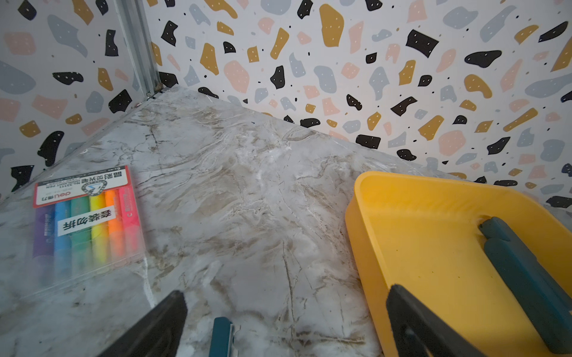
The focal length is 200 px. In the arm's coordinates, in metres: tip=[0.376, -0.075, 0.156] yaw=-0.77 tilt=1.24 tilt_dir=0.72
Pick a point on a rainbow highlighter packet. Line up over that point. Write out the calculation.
Rainbow highlighter packet: pixel (86, 206)
Where the gripper would land: (250, 346)
Gap right in the picture ≈ -0.203 m
Gap up in the picture ≈ 0.115 m
Picture right, in the arm's axes = (cos(yaw), sin(yaw)) = (cos(-0.77), sin(-0.77)) = (0.718, -0.696)
Picture up, in the arm's axes = (-sin(yaw), cos(yaw)) = (0.696, 0.718)
Move = gap right × picture right + gap up × picture up = -0.203 × (0.718, -0.696) + 0.115 × (0.696, 0.718) = (-0.066, 0.224) m
New position = tip + move = (0.376, -0.075) + (-0.066, 0.224) = (0.310, 0.149) m
Distance to move = √((-0.066)² + 0.224²) = 0.234 m
Lined up before the move (within 0.02 m)? 0.234 ≥ 0.02, so no
